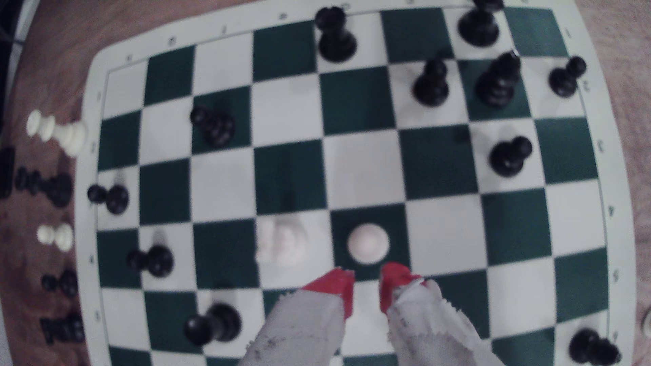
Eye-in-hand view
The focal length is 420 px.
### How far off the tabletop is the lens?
around 7.9 inches

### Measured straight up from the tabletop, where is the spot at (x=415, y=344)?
around 4.4 inches

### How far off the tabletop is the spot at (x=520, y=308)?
around 0.0 inches

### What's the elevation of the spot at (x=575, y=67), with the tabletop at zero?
around 1.0 inches

